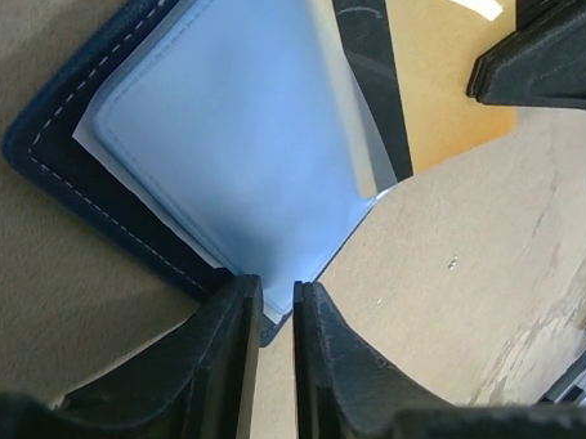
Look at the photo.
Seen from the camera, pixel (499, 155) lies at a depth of 24.2 centimeters.
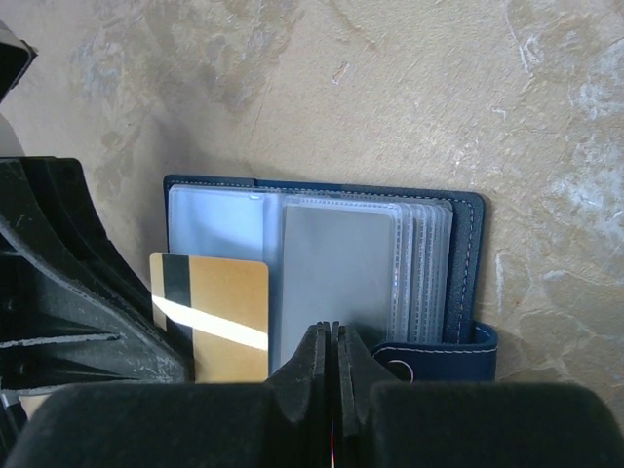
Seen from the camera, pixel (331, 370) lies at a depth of 10.4 centimeters.
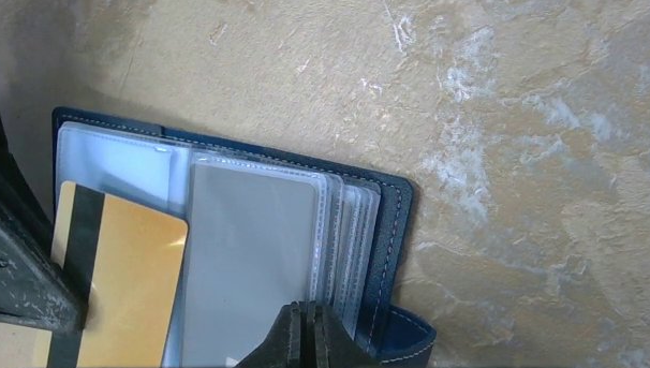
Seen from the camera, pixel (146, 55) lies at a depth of 19.4 centimeters.
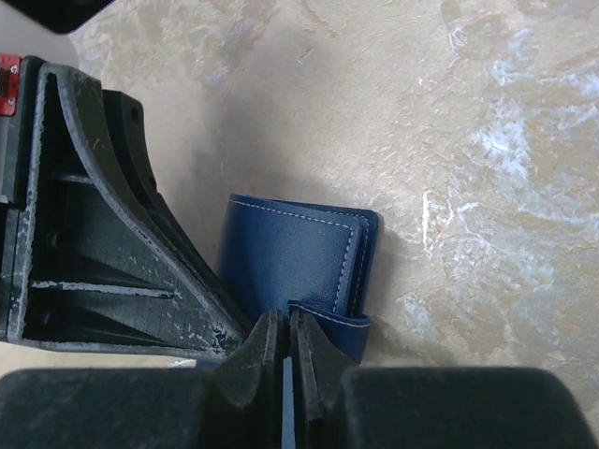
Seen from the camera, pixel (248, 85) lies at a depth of 21.9 centimeters.
